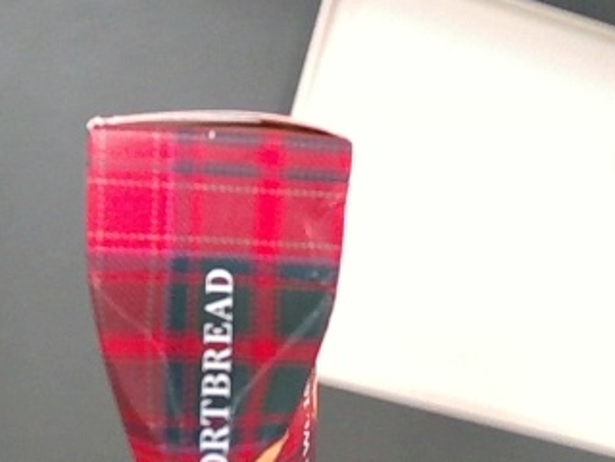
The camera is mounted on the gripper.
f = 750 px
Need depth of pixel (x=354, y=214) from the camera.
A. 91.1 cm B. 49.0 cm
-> B. 49.0 cm
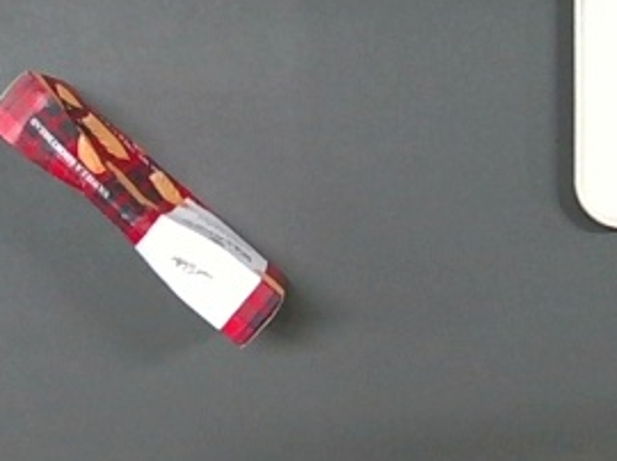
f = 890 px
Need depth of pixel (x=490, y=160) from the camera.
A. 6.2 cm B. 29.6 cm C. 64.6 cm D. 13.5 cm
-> C. 64.6 cm
